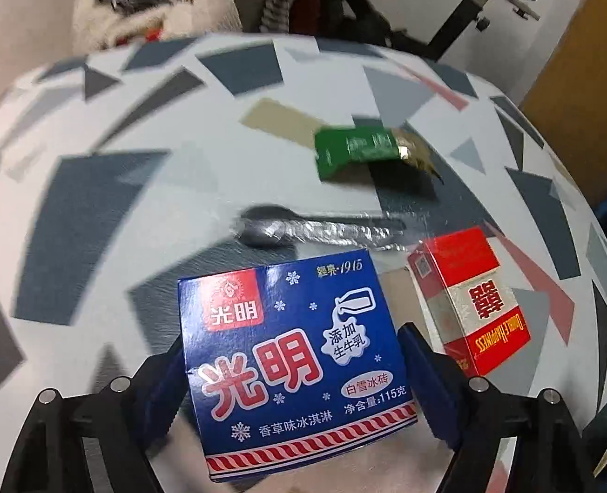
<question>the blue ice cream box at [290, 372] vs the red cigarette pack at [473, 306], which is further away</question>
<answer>The red cigarette pack</answer>
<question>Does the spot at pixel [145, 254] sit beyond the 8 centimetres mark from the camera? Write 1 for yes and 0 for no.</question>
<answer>1</answer>
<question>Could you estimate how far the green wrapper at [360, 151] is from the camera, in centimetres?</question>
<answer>18.5 centimetres</answer>
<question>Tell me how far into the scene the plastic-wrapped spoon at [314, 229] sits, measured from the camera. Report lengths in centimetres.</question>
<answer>18.0 centimetres</answer>
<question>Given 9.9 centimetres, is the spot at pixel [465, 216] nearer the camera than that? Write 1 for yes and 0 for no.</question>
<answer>0</answer>
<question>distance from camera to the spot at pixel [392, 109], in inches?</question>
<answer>10.6 inches</answer>
